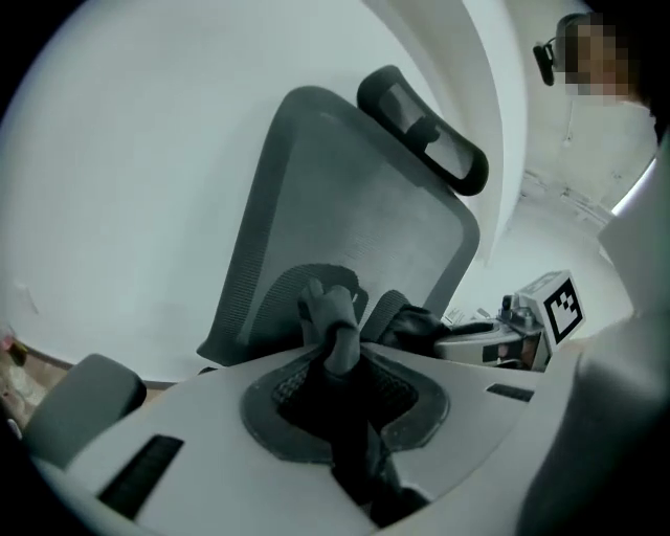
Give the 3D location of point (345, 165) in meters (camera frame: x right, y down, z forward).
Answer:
(0.016, -0.159, 0.223)

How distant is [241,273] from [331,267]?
0.132m

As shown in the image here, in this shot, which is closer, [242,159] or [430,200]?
[242,159]

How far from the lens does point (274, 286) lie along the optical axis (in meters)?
0.219

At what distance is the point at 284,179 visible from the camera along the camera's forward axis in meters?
0.199

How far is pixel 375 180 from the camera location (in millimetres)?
244

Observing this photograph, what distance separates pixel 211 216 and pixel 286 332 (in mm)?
213

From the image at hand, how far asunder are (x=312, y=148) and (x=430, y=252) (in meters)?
0.303

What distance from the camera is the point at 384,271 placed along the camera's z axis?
0.276 meters

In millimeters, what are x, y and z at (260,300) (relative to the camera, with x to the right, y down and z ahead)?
(-109, 49, 214)

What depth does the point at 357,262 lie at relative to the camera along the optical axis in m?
0.255

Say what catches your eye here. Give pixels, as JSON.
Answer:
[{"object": "bright ceiling light", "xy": [632, 195]}]

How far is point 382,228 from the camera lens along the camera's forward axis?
26.4 cm

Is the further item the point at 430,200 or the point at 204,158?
the point at 430,200

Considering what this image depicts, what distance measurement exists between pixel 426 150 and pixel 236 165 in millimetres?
380

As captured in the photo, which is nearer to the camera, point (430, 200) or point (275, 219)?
point (275, 219)

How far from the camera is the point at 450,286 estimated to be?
33.8 cm

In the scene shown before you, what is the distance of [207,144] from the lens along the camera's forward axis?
16.0cm
